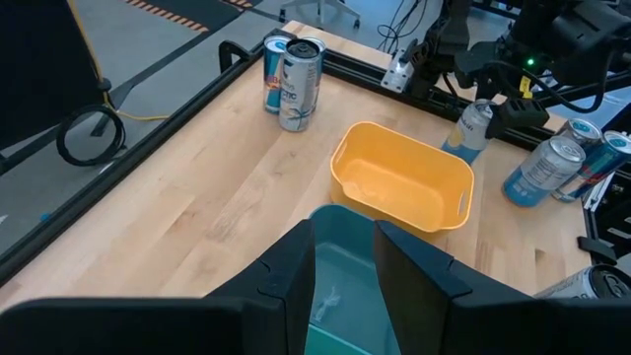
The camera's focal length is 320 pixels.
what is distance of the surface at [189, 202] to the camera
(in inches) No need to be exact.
19 in

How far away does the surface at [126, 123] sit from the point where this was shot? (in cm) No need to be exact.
172 cm

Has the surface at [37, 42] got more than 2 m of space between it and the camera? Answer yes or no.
No

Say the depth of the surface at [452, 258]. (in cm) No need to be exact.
8 cm

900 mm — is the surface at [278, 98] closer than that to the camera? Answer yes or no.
Yes

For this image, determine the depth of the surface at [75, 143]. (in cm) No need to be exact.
156 cm

